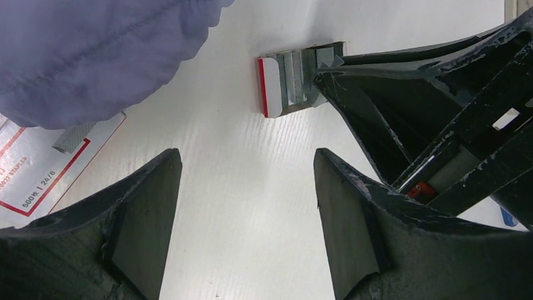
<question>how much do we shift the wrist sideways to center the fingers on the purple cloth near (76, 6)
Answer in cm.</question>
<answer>left: 5.0 centimetres</answer>
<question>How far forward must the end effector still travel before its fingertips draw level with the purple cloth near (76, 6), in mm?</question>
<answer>approximately 8 millimetres</answer>
